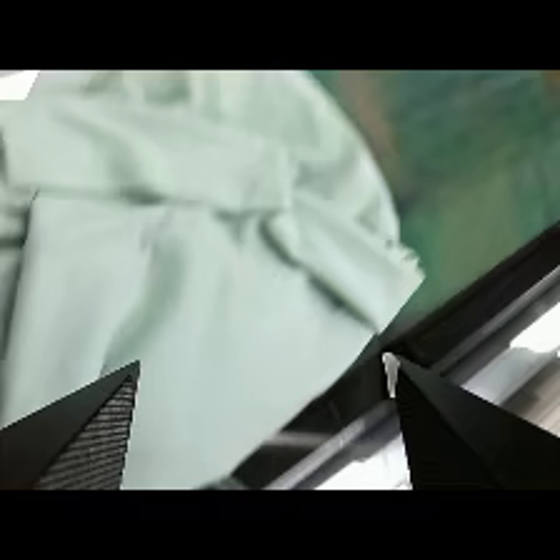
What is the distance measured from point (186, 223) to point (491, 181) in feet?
1.006

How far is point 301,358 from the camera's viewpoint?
1.469 ft

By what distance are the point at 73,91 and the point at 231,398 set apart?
22.6 centimetres

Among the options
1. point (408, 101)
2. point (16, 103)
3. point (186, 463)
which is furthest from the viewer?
point (408, 101)

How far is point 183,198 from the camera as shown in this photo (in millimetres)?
403

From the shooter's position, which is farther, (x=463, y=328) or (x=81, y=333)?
(x=463, y=328)

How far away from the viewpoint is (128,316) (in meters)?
0.382

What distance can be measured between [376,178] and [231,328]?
0.176 m

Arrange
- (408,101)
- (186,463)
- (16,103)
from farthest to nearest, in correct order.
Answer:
(408,101), (16,103), (186,463)

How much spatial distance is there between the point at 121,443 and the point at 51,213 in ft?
0.875

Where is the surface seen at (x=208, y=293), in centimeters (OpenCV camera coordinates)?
(-3.6, 0.3, 41.0)

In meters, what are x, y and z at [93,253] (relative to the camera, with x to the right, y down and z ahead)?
(-0.104, -0.022, 0.372)

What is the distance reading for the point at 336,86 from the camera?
0.465 metres

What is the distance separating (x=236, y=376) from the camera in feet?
1.380

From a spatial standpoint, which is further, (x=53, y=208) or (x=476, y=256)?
(x=476, y=256)

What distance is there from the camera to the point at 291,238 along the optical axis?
1.460 ft

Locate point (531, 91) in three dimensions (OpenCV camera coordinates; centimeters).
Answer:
(25.9, -19.0, 57.5)

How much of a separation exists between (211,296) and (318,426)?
0.139m

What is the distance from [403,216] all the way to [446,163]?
0.223 ft

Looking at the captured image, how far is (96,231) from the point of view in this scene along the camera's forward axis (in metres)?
0.373

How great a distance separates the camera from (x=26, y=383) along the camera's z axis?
1.160 feet

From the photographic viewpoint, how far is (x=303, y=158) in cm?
45.1

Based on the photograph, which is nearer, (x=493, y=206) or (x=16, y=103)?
(x=16, y=103)
